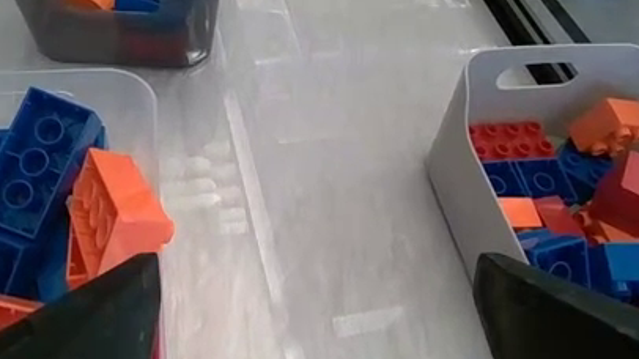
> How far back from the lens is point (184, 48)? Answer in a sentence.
Its depth is about 35.6 cm.
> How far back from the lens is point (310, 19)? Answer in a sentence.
Its depth is about 43.0 cm.
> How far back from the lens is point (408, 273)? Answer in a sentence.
Its depth is about 30.7 cm.
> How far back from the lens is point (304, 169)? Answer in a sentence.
Its depth is about 33.8 cm.
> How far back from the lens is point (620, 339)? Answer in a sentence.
Its depth is about 7.2 cm.
